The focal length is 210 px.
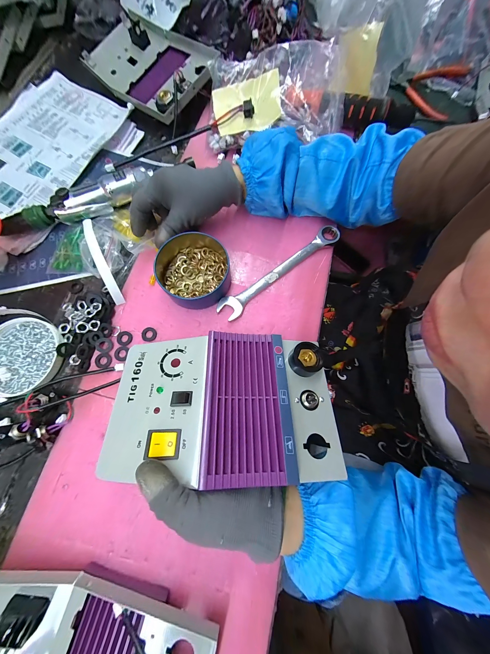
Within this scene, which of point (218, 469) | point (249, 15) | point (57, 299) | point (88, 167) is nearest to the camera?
point (218, 469)

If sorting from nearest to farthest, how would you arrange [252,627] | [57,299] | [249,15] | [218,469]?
[218,469] → [252,627] → [57,299] → [249,15]

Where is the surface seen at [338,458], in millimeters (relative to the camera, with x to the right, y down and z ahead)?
(94, 132, 211)

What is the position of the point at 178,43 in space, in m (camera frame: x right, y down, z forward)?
(-0.124, -0.529, 0.392)

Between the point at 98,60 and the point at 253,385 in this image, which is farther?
the point at 98,60

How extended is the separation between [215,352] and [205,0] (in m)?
0.718

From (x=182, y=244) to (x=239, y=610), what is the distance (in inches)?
16.81

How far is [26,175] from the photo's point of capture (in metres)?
0.348

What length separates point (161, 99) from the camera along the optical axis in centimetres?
35.4

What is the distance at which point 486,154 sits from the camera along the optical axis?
0.173 metres

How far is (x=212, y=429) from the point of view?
197 millimetres

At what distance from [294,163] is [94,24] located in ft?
2.113

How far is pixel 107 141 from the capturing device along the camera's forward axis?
1.210ft

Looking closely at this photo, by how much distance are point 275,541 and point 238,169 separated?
39.2 cm

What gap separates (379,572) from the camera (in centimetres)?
20.7

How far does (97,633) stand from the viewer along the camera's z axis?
0.224 m

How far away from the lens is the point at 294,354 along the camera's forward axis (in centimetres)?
24.3

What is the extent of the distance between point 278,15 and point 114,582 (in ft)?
2.681

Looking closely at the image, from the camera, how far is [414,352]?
0.871ft

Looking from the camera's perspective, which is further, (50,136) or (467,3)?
(467,3)

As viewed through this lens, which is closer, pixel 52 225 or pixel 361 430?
pixel 52 225

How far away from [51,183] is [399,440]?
0.720 metres

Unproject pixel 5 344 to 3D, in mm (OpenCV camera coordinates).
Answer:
(-318, 24, 278)
